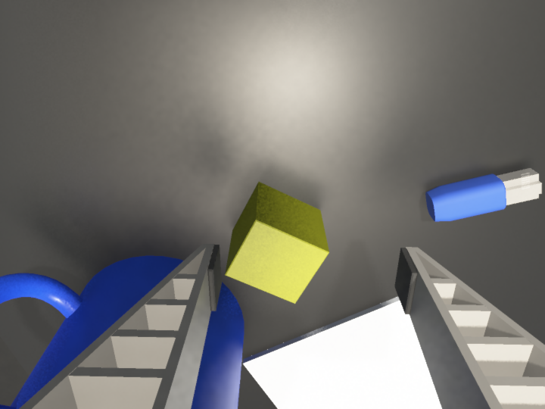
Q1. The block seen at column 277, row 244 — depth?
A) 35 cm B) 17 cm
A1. B)

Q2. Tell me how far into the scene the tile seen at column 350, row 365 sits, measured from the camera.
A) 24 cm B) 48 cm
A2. A)

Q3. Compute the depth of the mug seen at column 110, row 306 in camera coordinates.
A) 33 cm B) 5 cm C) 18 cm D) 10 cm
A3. C)

